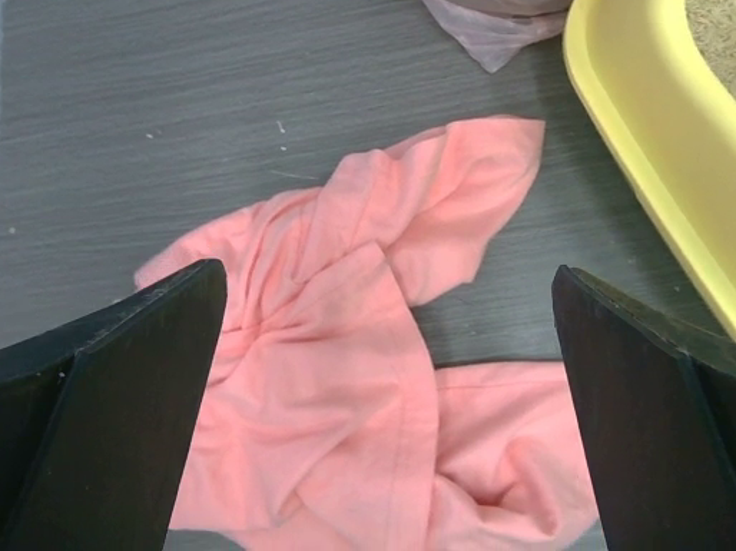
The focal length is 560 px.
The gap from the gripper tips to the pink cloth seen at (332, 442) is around 22.4 cm.
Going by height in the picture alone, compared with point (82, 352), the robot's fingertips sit higher.
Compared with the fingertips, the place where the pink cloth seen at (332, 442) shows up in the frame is lower.
